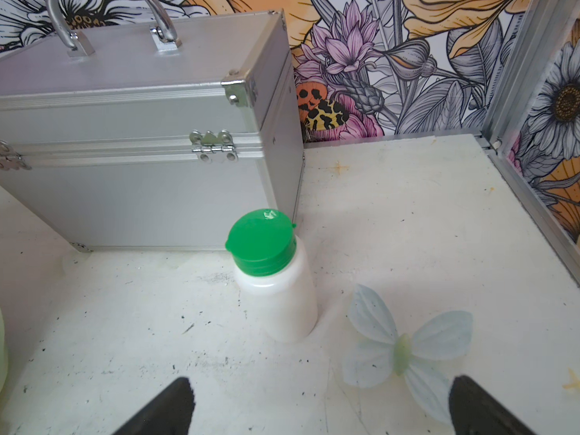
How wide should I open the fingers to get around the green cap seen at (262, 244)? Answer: 39 mm.
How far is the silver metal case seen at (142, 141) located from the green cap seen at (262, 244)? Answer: 128 mm.
